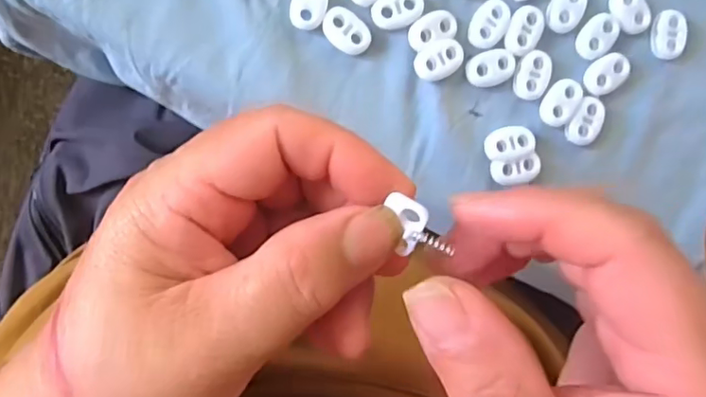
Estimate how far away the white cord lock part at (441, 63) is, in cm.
24.3
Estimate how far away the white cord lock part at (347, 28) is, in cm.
24.0
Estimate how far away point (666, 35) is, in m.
0.256
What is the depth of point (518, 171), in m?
0.248
